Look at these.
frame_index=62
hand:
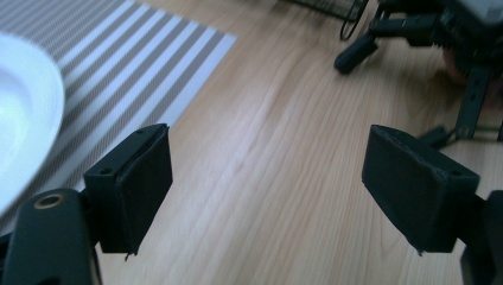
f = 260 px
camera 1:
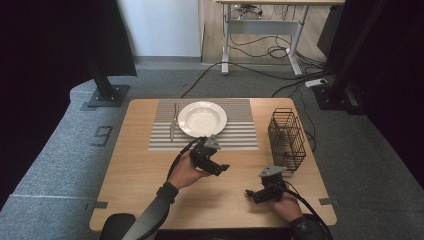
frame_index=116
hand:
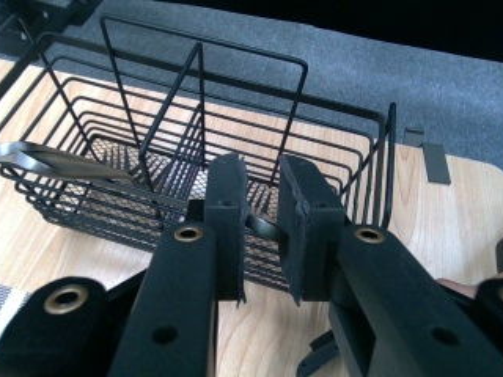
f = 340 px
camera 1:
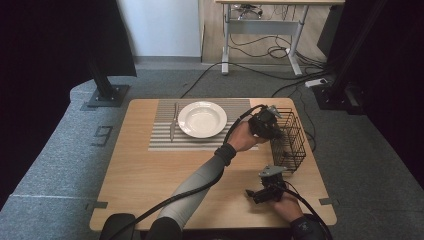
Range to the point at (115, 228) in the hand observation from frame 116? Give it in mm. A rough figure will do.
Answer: 242
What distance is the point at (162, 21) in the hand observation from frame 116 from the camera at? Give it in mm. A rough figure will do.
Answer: 1381
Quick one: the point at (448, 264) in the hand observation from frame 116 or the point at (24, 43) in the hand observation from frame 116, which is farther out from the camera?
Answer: point at (24, 43) in the hand observation from frame 116
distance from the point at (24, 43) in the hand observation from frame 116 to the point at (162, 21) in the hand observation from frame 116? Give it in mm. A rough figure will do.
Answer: 523
